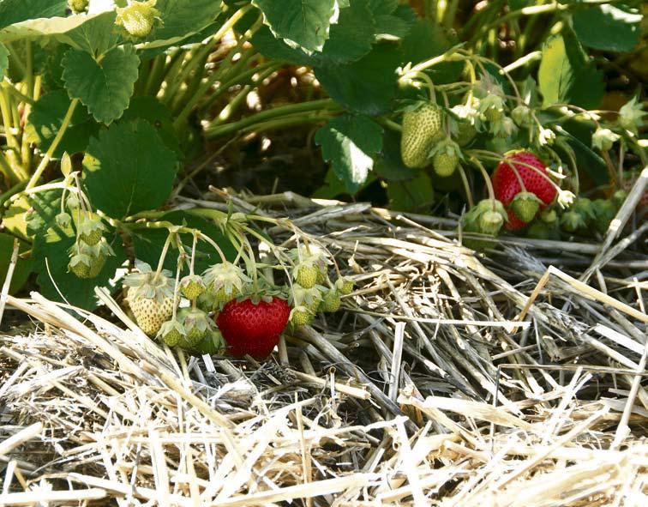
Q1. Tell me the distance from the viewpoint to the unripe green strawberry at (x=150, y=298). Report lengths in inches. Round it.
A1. 24 inches.

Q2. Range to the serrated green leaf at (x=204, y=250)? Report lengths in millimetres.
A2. 662 millimetres.

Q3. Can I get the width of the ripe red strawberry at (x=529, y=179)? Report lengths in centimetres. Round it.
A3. 3 centimetres.

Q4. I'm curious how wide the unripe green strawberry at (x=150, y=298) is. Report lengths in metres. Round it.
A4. 0.02 metres.

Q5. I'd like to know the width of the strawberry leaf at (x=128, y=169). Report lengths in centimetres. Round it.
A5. 5 centimetres.

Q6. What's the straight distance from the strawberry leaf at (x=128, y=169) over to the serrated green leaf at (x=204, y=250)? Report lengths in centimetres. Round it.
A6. 6 centimetres.

